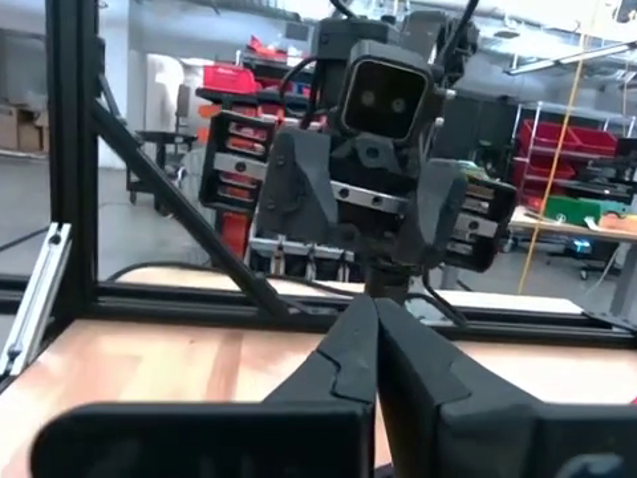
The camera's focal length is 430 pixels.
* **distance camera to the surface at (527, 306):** 652 mm
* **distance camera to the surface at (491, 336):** 537 mm
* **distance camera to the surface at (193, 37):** 4525 mm
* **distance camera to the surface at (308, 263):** 2044 mm
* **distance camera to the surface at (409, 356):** 71 mm
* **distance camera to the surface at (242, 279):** 486 mm
